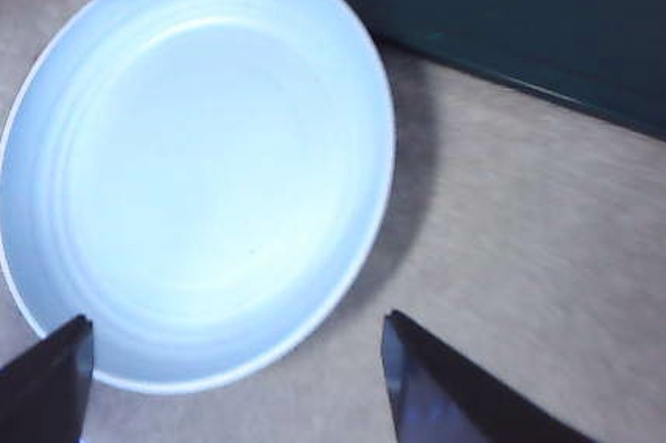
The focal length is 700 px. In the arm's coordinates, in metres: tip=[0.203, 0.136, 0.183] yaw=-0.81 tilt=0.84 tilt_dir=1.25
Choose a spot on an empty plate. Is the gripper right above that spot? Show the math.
Empty plate: pixel (193, 170)
Where the gripper would land: (440, 381)
Gap right in the picture: about -0.102 m
Gap up in the picture: about 0.094 m
Picture right, in the arm's axes = (cos(yaw), sin(yaw)) = (cos(-0.81), sin(-0.81)) = (0.689, -0.724)
Picture up, in the arm's axes = (-sin(yaw), cos(yaw)) = (0.724, 0.689)
Move = gap right * picture right + gap up * picture up = -0.102 * (0.689, -0.724) + 0.094 * (0.724, 0.689) = (-0.002, 0.139) m
Goal = tip + move = (0.203, 0.136) + (-0.002, 0.139) = (0.201, 0.275) m
Length of the move = sqrt((-0.002)^2 + 0.139^2) = 0.139 m
Lined up (within 0.02 m)? 0.139 >= 0.02, so no
